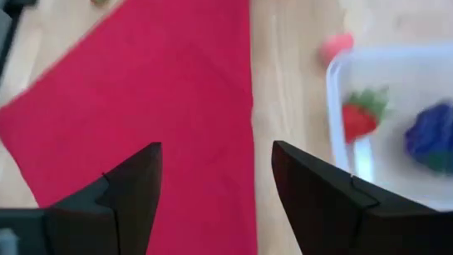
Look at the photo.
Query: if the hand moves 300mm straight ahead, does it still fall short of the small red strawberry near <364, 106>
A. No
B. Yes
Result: A
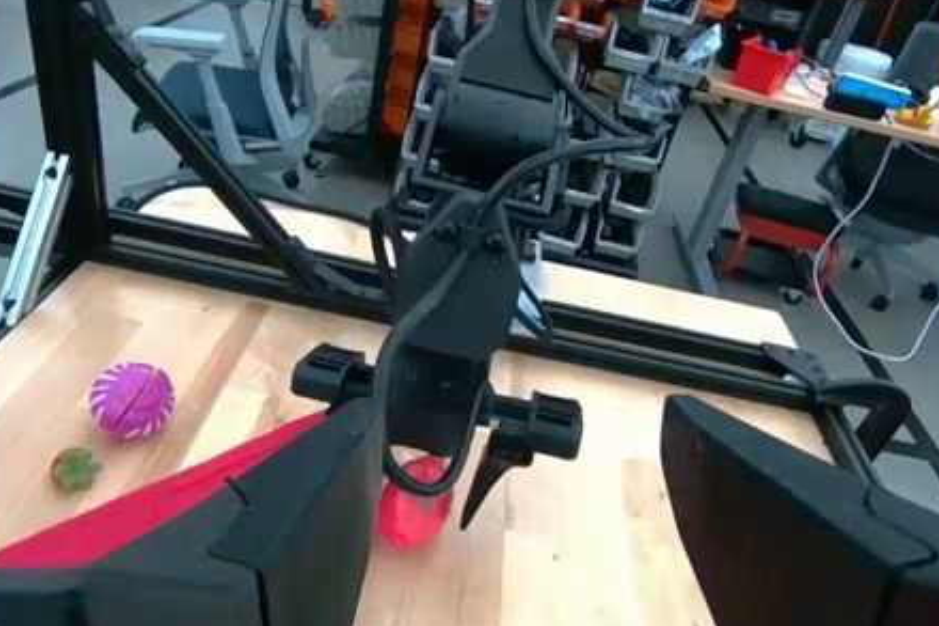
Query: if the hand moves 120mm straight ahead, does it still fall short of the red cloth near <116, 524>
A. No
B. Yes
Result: B
